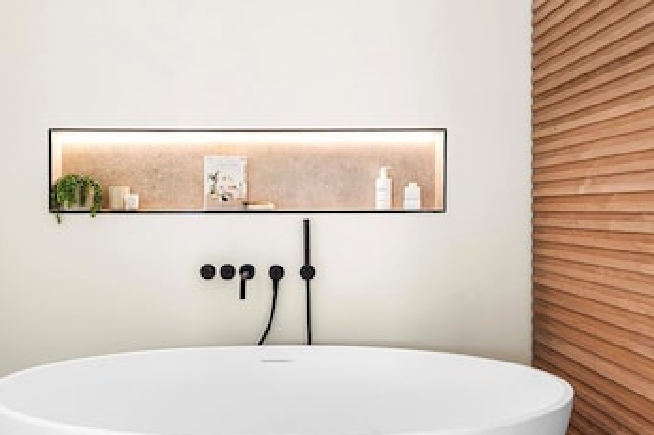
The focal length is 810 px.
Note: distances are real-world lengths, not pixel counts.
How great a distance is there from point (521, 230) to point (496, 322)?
39cm

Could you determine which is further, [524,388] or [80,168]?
[80,168]

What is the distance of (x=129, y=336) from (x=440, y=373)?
50.4 inches

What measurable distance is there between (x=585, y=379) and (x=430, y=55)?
1407 millimetres

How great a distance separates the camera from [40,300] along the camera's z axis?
10.7ft

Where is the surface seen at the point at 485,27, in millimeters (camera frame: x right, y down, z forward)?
(647, -783, 3368)

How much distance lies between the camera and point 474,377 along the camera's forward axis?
2.87 metres

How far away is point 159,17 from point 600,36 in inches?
67.1

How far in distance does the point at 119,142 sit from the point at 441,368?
1.62m

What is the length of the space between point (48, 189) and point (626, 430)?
7.61 ft

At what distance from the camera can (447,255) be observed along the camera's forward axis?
11.1 feet

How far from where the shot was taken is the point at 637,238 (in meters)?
2.41

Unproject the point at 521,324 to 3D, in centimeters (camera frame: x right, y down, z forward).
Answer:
(80, 44, 339)

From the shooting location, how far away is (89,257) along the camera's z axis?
3275 mm

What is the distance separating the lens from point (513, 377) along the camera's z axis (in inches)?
107

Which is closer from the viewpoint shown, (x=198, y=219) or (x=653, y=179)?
(x=653, y=179)

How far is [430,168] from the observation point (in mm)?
3487

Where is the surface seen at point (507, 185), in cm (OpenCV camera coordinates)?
(74, -13, 339)

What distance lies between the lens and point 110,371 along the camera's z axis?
284 cm

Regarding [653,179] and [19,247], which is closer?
[653,179]

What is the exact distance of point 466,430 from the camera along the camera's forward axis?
76.4 inches
